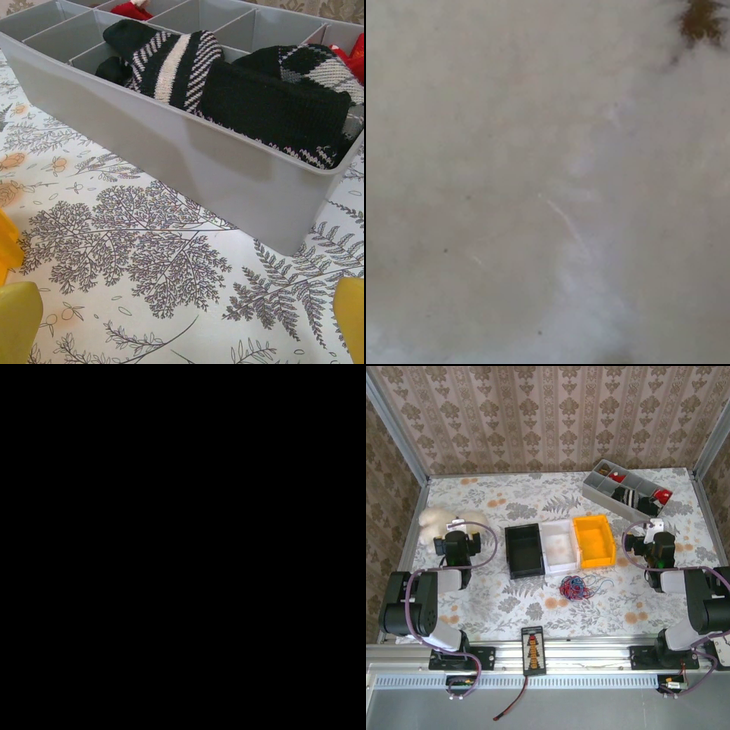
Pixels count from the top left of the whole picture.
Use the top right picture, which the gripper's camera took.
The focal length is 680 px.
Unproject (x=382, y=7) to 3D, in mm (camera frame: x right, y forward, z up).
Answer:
(-27, 116, 29)

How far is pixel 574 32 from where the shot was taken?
11.3 centimetres

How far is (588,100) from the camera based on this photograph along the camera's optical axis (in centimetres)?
11.1

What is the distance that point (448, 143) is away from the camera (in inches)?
4.37

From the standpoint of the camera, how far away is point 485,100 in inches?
4.40

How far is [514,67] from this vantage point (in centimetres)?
11.3

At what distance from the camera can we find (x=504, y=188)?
4.36 inches

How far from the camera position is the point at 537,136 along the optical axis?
111 millimetres

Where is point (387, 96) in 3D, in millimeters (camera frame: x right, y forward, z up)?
(-25, 112, 14)

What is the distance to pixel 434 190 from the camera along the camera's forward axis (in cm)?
11.0
